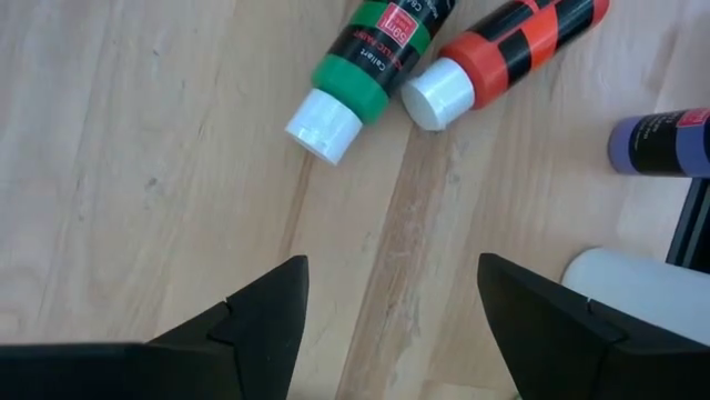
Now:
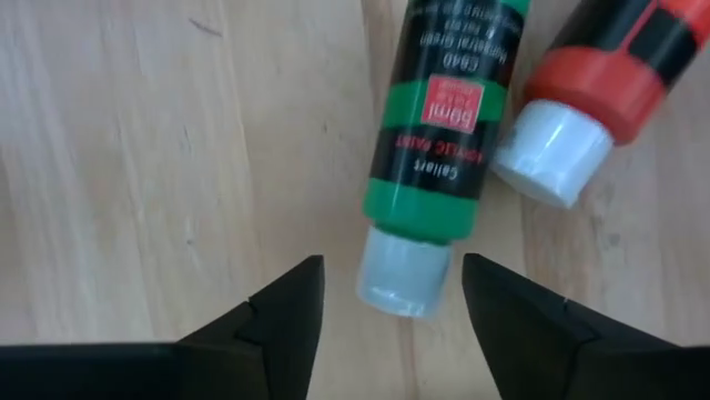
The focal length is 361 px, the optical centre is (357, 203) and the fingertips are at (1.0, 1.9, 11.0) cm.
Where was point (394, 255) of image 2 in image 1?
[326, 106]
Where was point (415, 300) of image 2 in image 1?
[331, 140]
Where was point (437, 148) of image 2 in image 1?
[379, 46]
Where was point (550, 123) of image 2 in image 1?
[448, 71]
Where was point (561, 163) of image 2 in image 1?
[444, 97]
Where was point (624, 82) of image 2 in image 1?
[492, 67]
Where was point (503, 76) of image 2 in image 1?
[431, 27]
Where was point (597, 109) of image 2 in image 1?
[475, 76]
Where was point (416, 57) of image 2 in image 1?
out of view
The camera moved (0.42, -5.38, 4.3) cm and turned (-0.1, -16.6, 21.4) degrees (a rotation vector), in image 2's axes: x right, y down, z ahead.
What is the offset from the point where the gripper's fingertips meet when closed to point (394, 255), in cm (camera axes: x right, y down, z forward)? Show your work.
Same point in image 1: (326, 106)
Lens distortion: small
With the camera's turn undone = (326, 106) rotated by (0.1, 16.6, -21.4) degrees = (395, 104)
Parallax in y = 104 - 255 = -151 px
Pixels from centre = 104 - 203 = -99 px
Depth = (focal length * move down - pixels from centre * move ahead) / parallax = (361 * (-5.38) - (-99) * 4.3) / (-151) = (-1942.18 - (-425.7)) / (-151) = -1516.48 / (-151) = 10.0 cm
Right of the camera = (x - centre x) * depth / focal length = (394 - 357) * 10.0 / 361 = 1.0 cm
Down from the camera = (y - centre y) * depth / focal length = (255 - 203) * 10.0 / 361 = 1.4 cm
From the fingertips = (right, down, depth) - fingertips = (1.0, 1.4, 10.0) - (1.0, 1.9, 11.0) = (0.0, -0.5, -1.0) cm
Between the fingers? yes
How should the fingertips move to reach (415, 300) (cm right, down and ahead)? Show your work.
Same point in image 1: (331, 140)
Lens distortion: small
With the camera's turn undone = (331, 140) rotated by (0.1, 16.6, -21.4) degrees = (412, 133)
Parallax in y = 133 - 300 = -167 px
Pixels from centre = 133 - 203 = -70 px
Depth = (focal length * move down - pixels from centre * move ahead) / parallax = (361 * (-5.38) - (-70) * 4.3) / (-167) = (-1942.18 - (-301)) / (-167) = -1641.18 / (-167) = 9.8 cm
Right of the camera = (x - centre x) * depth / focal length = (415 - 357) * 9.8 / 361 = 1.6 cm
Down from the camera = (y - centre y) * depth / focal length = (300 - 203) * 9.8 / 361 = 2.6 cm
From the fingertips = (right, down, depth) - fingertips = (1.6, 2.6, 9.8) - (1.0, 1.9, 11.0) = (0.6, 0.7, -1.2) cm
Between the fingers? yes
